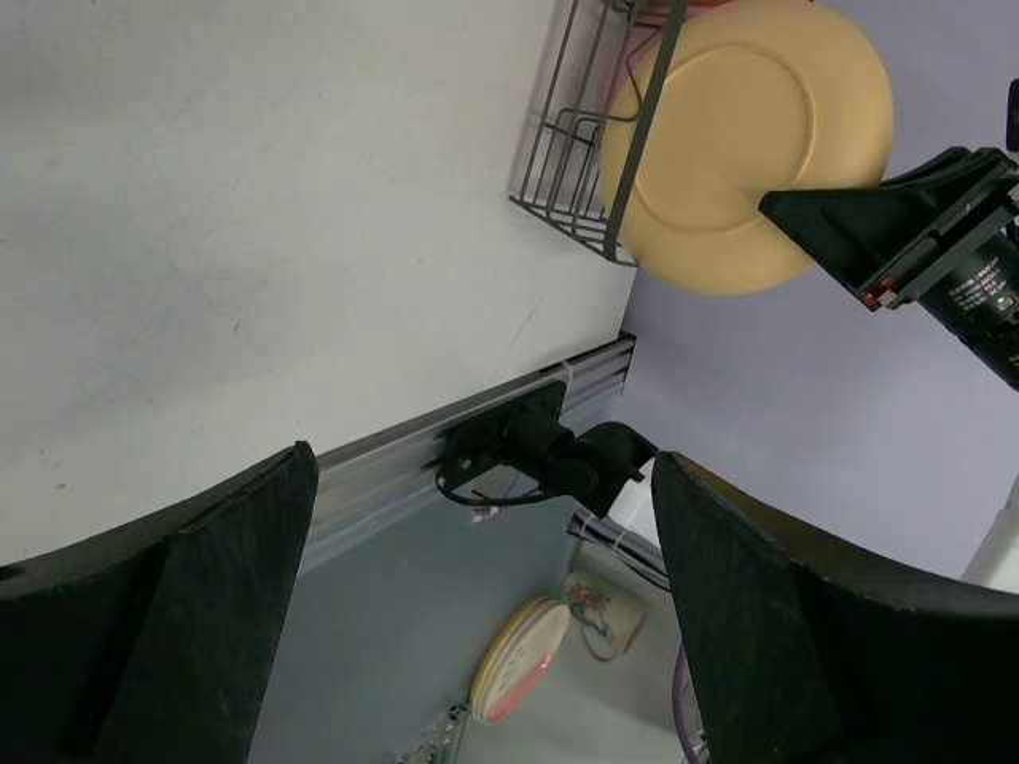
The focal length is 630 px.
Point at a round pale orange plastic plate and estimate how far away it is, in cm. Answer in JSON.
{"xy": [776, 96], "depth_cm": 38.1}
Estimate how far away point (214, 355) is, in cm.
34.8
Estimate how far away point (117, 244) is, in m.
0.284
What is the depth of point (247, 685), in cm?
11.3
